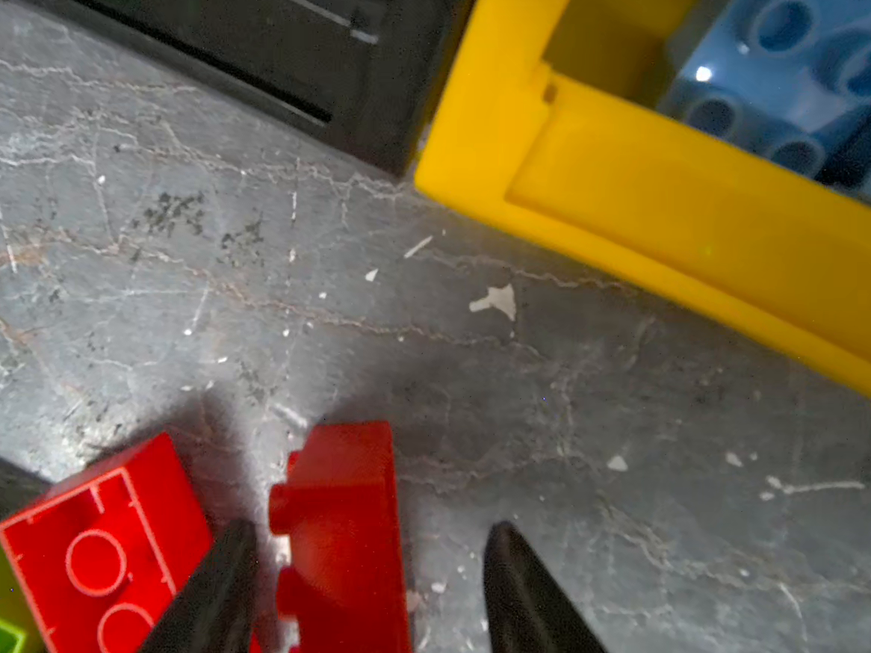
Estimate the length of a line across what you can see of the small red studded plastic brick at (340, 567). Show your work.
True size ~ 2.3 cm
Opposite edges: (280, 573), (403, 561)
Size in the image = sqrt((403 - 280)**2 + (573 - 561)**2) = 124 px
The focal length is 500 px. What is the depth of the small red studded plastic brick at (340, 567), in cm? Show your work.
Depth = focal length * true size / size in the image = 500 * 2.3 / 124 = 9.3 cm
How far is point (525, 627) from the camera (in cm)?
7.8
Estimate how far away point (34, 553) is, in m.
0.107
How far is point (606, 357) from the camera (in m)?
0.119
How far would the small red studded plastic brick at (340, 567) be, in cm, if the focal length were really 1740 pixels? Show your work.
Depth = focal length * true size / size in the image = 1740 * 2.3 / 124 = 32.3 cm
